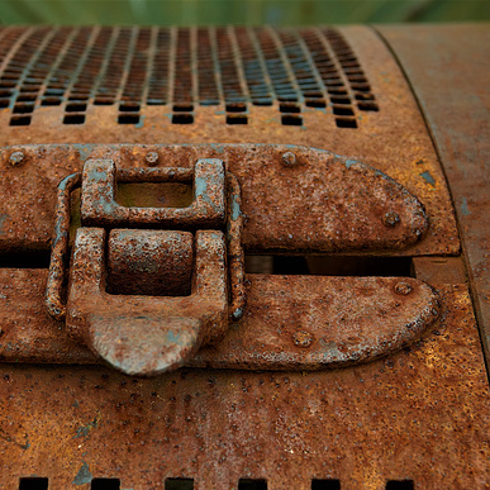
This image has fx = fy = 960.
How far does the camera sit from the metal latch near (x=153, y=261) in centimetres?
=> 19.3
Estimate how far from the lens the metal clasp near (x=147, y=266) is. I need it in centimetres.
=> 19.3
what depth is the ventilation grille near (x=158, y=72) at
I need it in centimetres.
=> 26.9
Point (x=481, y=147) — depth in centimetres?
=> 21.9
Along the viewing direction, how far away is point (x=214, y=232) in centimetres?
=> 19.5
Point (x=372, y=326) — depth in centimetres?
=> 19.2
